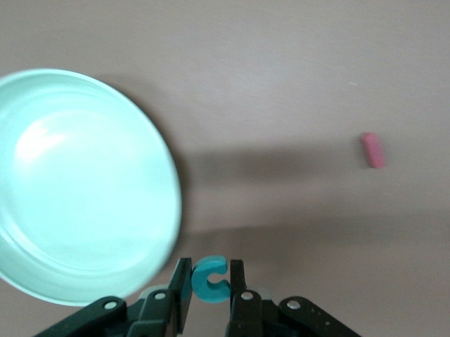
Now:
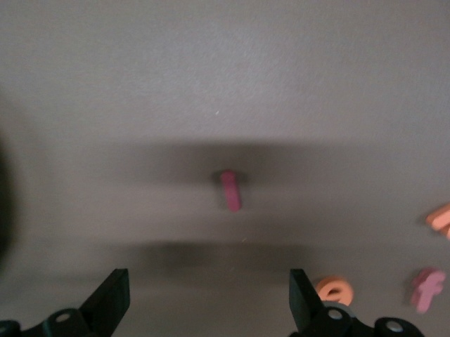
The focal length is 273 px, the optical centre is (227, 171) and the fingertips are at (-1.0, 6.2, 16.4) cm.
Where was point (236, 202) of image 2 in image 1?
[383, 158]
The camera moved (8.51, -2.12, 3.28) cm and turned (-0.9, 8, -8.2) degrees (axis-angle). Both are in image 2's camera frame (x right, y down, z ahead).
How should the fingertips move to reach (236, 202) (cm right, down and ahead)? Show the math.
In image 1: (383, 158)
Lens distortion: small
Corrected for the turn = (383, 158) rotated by (0.9, -8, 8.2) degrees = (337, 173)
Parallax in x = 337 − 236 = 101 px
Pixels from centre = 337 − 227 = 110 px
Depth = (focal length × move right − pixels from centre × move ahead) ÷ parallax = (273 × 8.51 − 110 × 3.28) ÷ 101 = (2323.23 − 360.8) ÷ 101 = 1962.43 ÷ 101 = 19.4 cm
Right of the camera = (x − centre x) × depth ÷ focal length = (236 − 227) × 19.4 ÷ 273 = 0.6 cm
Down from the camera = (y − centre y) × depth ÷ focal length = (202 − 171) × 19.4 ÷ 273 = 2.2 cm
From the fingertips = (right, down, depth) − fingertips = (0.6, 2.2, 19.4) − (-1.0, 6.2, 16.4) = (1.6, -4.0, 3.0) cm
If I closed now, would that point be between the fingertips? no
